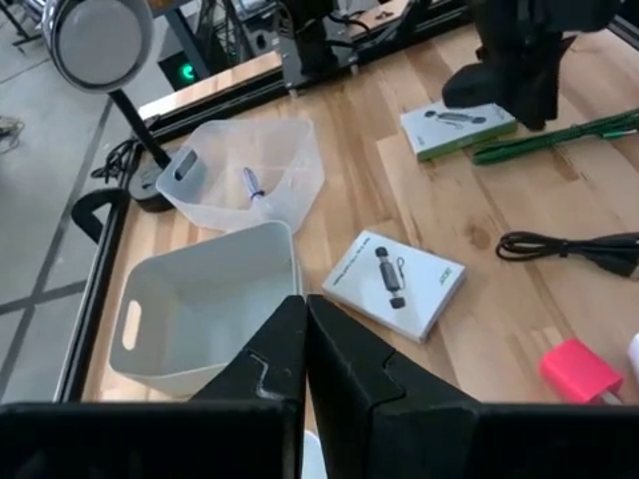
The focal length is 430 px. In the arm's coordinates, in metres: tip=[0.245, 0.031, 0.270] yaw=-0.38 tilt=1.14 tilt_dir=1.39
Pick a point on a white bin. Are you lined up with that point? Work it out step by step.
White bin: pixel (193, 313)
Going straight down, the gripper lands: below the image
Gap right in the image: about -0.231 m
Gap up in the image: about 0.229 m
Image right, in the arm's axes = (cos(yaw), sin(yaw)) = (cos(-0.38), sin(-0.38)) = (0.929, -0.371)
Image up, in the arm's axes = (-sin(yaw), cos(yaw)) = (0.371, 0.929)
Move = gap right * image right + gap up * image up = -0.231 * (0.929, -0.371) + 0.229 * (0.371, 0.929) = (-0.130, 0.298) m
Target = tip + move = (0.245, 0.031) + (-0.130, 0.298) = (0.115, 0.329) m
Distance to move = sqrt((-0.130)^2 + 0.298^2) = 0.325 m
Lined up (within 0.02 m)? 0.325 >= 0.02, so no
